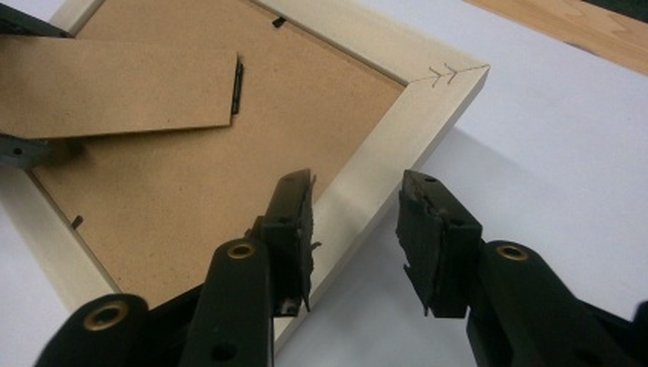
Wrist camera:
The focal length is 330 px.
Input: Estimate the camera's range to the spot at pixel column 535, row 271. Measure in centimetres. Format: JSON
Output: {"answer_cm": 6.1}
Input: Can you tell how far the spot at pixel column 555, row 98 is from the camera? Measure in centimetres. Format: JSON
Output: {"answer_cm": 22.7}
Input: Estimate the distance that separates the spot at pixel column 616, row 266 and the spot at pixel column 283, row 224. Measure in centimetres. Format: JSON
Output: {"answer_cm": 19.0}
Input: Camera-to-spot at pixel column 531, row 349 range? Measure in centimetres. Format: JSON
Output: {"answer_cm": 4.7}
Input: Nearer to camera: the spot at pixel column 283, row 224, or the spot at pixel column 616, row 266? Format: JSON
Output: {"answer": "spot at pixel column 283, row 224"}
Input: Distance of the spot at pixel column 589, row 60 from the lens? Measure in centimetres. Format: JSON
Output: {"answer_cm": 24.3}
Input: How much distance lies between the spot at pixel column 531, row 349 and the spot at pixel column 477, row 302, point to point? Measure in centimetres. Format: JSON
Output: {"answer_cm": 2.3}
